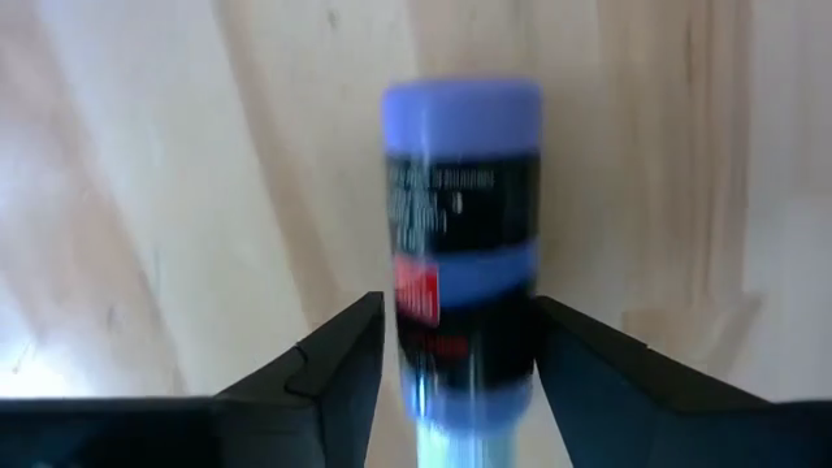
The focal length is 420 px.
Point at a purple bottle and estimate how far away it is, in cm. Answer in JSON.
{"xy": [460, 122], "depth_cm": 7.8}
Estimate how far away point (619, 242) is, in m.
0.11
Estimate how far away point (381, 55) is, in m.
0.10
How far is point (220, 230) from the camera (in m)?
0.12
